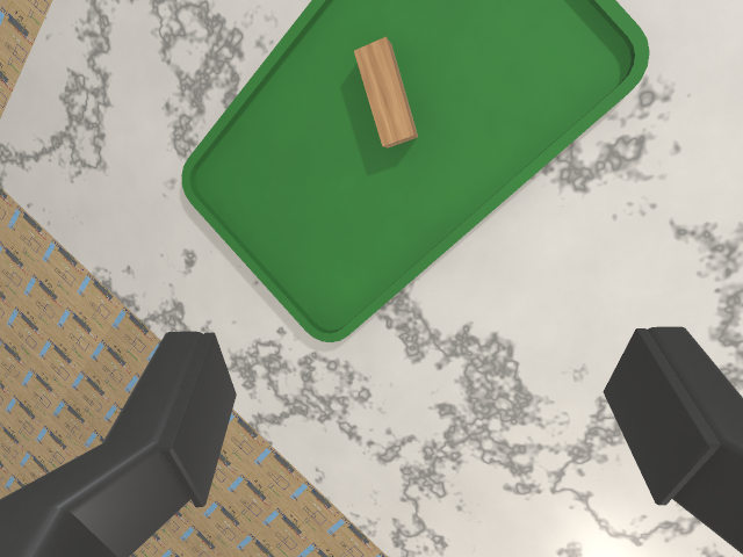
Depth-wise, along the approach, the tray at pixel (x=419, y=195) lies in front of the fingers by twenty-three centimetres.
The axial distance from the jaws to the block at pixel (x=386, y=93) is twenty-five centimetres.
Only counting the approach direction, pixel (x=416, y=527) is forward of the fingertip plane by ten centimetres.
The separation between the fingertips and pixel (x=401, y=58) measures twenty-seven centimetres.
